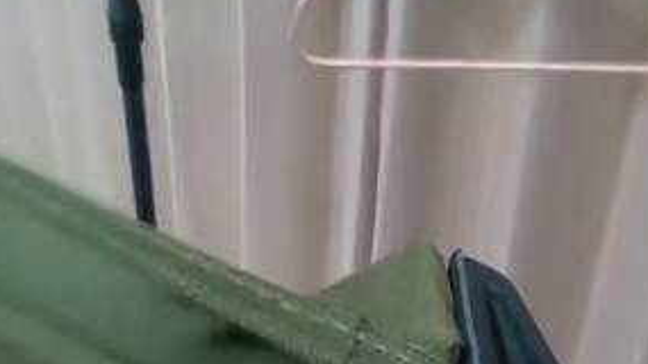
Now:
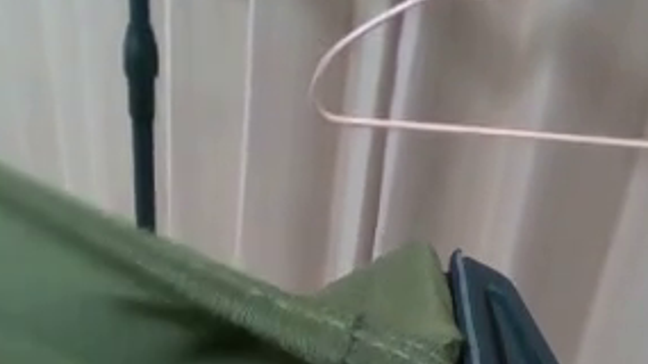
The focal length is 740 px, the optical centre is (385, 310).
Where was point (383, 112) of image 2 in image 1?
[376, 54]
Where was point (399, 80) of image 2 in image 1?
[391, 25]
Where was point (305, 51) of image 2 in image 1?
[294, 4]
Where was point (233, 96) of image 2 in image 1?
[224, 57]
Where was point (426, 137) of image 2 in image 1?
[421, 85]
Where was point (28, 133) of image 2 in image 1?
[23, 110]
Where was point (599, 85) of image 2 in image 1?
[595, 18]
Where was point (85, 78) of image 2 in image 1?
[75, 49]
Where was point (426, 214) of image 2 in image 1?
[426, 165]
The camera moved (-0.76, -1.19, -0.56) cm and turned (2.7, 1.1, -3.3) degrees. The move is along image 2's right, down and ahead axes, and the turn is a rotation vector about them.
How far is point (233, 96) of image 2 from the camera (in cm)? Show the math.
Same point in image 1: (224, 57)
Lens distortion: small
With the camera's turn undone = (224, 57) rotated by (-2.7, -1.1, 3.3) degrees = (225, 85)
Parallax in y = 85 - 96 = -11 px
Pixels from centre = 85 - 310 = -225 px
Depth = (focal length * move down - pixels from centre * move ahead) / parallax = (740 * (-1.19) - (-225) * (-0.56)) / (-11) = (-880.6 - 126) / (-11) = -1006.6 / (-11) = 91.5 cm
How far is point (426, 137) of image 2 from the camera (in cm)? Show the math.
Same point in image 1: (421, 85)
Lens distortion: small
With the camera's turn undone = (421, 85) rotated by (-2.7, -1.1, 3.3) degrees = (418, 125)
Parallax in y = 125 - 137 = -12 px
Pixels from centre = 125 - 310 = -185 px
Depth = (focal length * move down - pixels from centre * move ahead) / parallax = (740 * (-1.19) - (-185) * (-0.56)) / (-12) = (-880.6 - 103.6) / (-12) = -984.2 / (-12) = 82.0 cm
